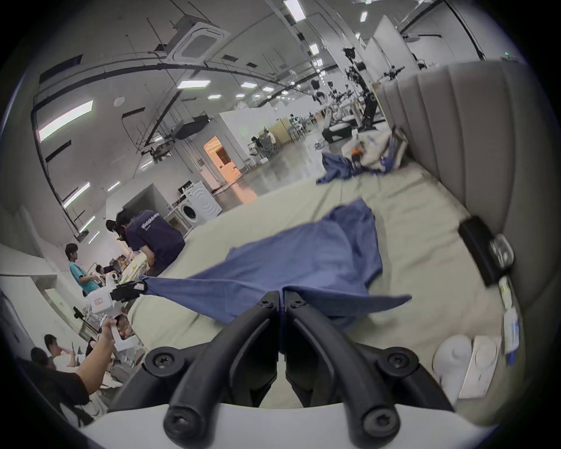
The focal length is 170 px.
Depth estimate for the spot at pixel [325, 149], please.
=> 3.52 m.
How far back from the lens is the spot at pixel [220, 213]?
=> 3.55 m.
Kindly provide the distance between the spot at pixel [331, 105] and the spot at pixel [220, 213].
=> 3.49 m.
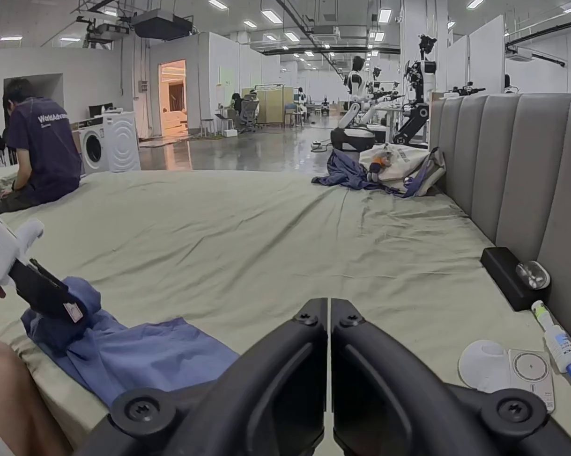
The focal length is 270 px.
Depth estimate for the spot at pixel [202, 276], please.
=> 0.50 m.
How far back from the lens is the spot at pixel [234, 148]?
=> 5.16 m.
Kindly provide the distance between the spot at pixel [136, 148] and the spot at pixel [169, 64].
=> 5.23 m.
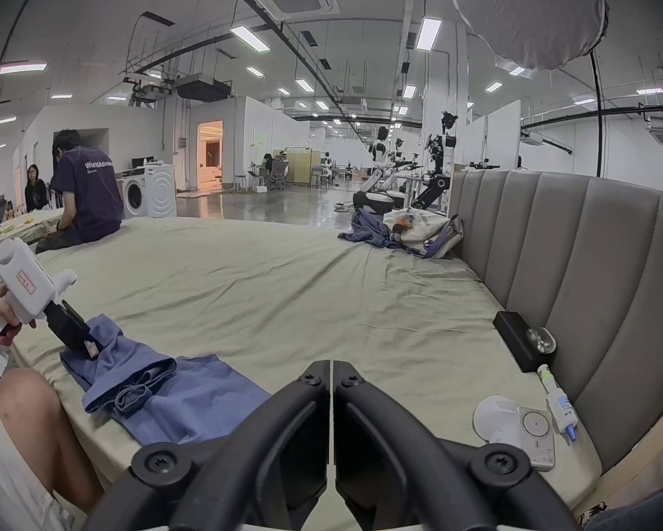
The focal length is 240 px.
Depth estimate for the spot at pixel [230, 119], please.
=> 6.17 m.
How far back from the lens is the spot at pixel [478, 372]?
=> 0.33 m.
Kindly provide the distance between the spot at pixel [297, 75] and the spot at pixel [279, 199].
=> 4.43 m.
